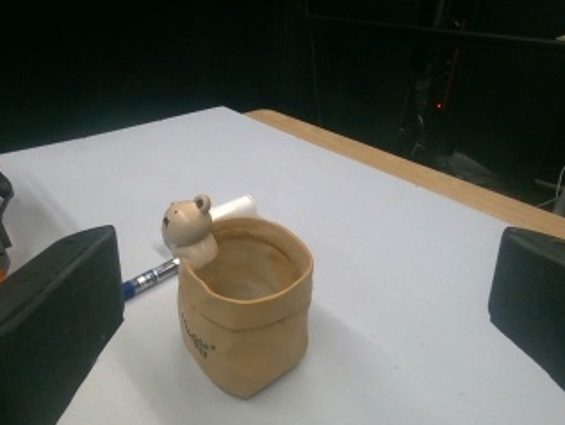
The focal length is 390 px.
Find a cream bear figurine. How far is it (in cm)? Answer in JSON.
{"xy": [188, 220], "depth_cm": 20.0}
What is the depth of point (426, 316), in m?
0.276
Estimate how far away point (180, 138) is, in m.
0.568
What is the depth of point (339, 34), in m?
1.355
